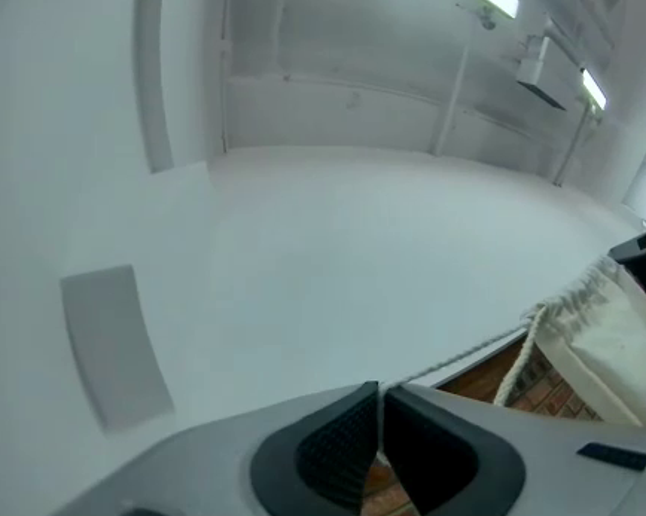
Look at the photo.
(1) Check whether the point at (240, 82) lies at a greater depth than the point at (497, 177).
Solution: No.
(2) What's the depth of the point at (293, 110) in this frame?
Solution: 143 centimetres.
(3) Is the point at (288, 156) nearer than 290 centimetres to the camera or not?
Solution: Yes.
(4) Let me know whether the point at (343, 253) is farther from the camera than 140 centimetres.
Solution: No.
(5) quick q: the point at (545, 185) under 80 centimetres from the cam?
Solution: No.
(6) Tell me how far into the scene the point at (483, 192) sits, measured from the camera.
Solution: 117 centimetres.
